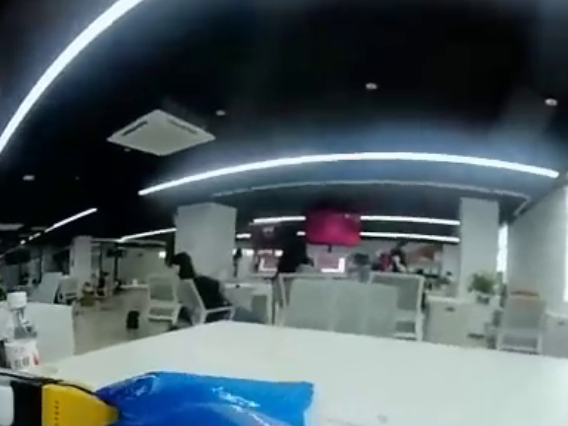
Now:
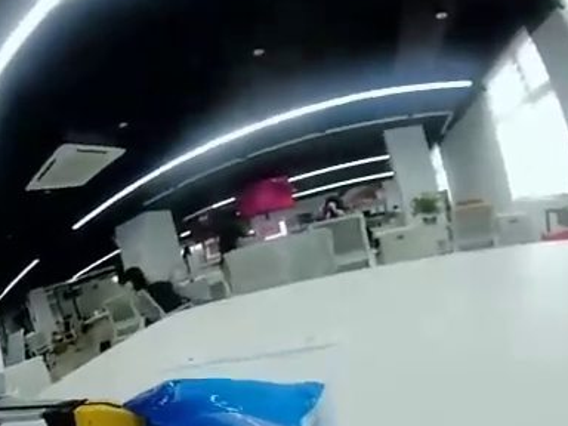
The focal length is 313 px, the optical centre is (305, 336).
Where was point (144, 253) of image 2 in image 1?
[198, 241]
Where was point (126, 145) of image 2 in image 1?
[216, 133]
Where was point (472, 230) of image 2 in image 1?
[521, 322]
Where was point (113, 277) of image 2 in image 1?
[160, 252]
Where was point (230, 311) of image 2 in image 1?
[284, 344]
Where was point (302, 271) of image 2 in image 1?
[357, 320]
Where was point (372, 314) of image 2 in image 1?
[435, 405]
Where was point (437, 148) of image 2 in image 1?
[505, 228]
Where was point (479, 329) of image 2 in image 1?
out of view
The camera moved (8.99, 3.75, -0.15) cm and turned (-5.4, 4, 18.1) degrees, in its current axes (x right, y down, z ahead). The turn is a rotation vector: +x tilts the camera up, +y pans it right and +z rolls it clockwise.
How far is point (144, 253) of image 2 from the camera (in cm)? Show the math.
Match in image 1: (198, 241)
Lens distortion: too large to triangulate
Estimated depth ≈ 402.7 cm
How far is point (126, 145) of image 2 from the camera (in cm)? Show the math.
Match in image 1: (216, 133)
Lens distortion: too large to triangulate
Estimated depth ≈ 253.2 cm
